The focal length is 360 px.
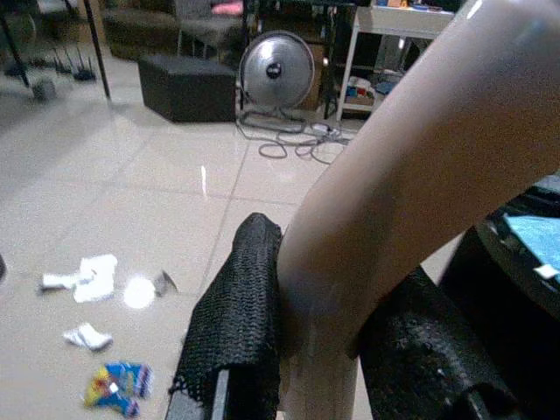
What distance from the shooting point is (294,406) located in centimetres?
8.9

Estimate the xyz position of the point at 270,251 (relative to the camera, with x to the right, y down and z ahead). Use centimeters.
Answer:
(-0.2, 1.0, 7.8)

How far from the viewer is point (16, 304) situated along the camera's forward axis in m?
0.946

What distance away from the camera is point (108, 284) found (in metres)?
1.016

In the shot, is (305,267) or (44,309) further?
(44,309)

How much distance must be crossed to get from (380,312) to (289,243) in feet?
0.069

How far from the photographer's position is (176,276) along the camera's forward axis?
1.066 metres

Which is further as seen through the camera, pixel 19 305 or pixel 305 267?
pixel 19 305

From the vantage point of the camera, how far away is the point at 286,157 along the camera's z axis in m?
1.739

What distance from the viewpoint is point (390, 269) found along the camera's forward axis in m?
0.061

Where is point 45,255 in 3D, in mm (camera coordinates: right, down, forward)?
(-715, 151, 1098)

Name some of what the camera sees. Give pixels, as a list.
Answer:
- dustpan handle (420, 167)

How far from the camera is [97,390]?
0.782 metres

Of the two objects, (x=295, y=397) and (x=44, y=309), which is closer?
(x=295, y=397)

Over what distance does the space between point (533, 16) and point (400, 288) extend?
5.5 centimetres

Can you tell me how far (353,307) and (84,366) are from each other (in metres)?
0.958

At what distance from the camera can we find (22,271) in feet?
3.397
